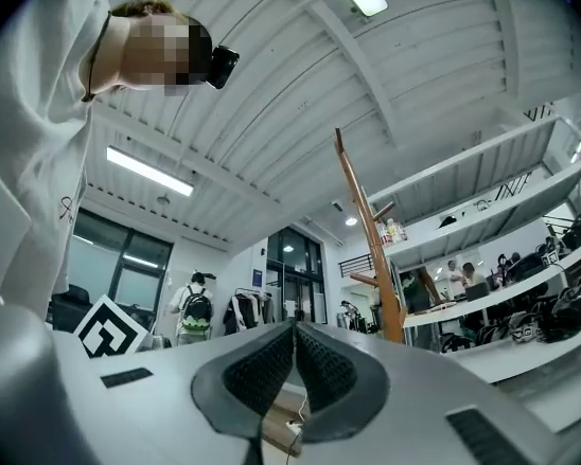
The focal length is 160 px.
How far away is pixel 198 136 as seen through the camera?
5.085 ft

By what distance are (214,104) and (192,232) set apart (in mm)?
2586

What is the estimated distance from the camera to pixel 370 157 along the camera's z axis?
1.737 metres

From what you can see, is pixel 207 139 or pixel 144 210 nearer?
pixel 207 139

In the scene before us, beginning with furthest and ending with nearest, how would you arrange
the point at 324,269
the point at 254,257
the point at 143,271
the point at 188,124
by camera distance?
the point at 324,269 > the point at 254,257 > the point at 143,271 > the point at 188,124

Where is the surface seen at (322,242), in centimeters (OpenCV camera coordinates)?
(129.2, 37.8, 630.1)

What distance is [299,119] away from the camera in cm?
146.9

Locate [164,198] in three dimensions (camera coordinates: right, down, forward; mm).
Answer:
(-1680, -473, 1818)

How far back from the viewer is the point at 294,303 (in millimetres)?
4515

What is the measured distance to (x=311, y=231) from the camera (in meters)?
5.768

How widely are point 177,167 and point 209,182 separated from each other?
1.737ft

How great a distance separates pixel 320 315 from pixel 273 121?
5.474 meters

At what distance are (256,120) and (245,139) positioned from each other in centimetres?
26.0

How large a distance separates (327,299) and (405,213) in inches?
192.27

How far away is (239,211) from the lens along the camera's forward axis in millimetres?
2716

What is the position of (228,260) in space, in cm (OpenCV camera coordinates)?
(-144.2, 63.2, 354.4)

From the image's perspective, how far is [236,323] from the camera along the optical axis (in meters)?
2.766

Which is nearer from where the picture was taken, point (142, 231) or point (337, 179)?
point (337, 179)

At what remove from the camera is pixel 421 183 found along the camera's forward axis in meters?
0.913

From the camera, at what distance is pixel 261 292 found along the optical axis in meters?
3.735

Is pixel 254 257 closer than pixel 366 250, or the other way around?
pixel 254 257

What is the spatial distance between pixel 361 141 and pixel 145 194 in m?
3.388

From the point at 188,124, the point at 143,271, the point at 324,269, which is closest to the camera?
the point at 188,124
